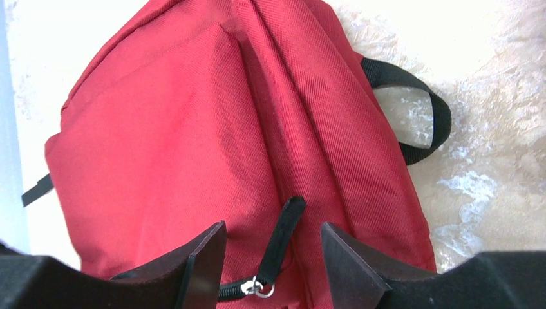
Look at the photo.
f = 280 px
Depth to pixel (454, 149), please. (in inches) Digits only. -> 7.4
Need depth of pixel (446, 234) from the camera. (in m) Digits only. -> 0.196
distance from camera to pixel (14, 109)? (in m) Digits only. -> 0.563
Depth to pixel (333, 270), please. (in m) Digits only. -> 0.117
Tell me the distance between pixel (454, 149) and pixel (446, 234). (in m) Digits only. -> 0.060
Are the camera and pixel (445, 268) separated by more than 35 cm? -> No.
